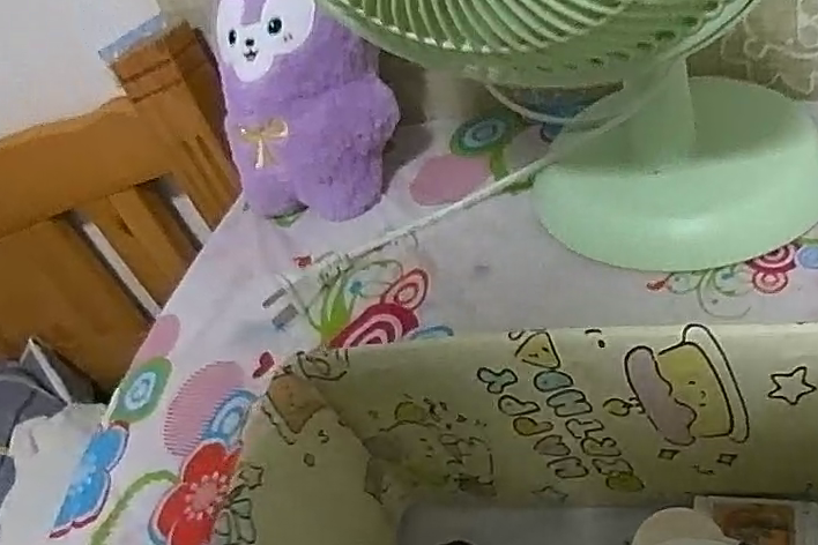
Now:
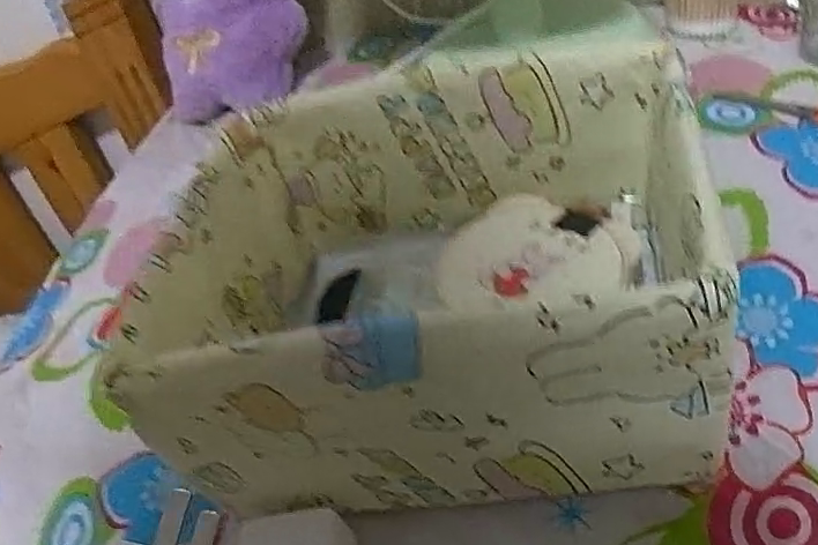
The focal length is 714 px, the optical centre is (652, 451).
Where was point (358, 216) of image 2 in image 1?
[458, 481]
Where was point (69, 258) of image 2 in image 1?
[129, 394]
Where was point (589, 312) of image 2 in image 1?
out of view
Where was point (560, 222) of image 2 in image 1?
out of view
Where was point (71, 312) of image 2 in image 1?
[129, 479]
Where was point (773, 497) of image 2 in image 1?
out of view
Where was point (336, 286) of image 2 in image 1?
out of view
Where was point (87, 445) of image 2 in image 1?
out of view
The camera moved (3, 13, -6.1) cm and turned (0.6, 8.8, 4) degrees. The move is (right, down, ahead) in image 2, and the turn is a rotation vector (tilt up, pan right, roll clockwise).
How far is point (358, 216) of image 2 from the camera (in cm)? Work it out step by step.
Match in image 1: (458, 481)
Lens distortion: too large to triangulate
Estimated depth ≈ 30.0 cm
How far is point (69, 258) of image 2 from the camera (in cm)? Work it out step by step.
Match in image 1: (129, 394)
Lens distortion: too large to triangulate
Estimated depth ≈ 36.9 cm
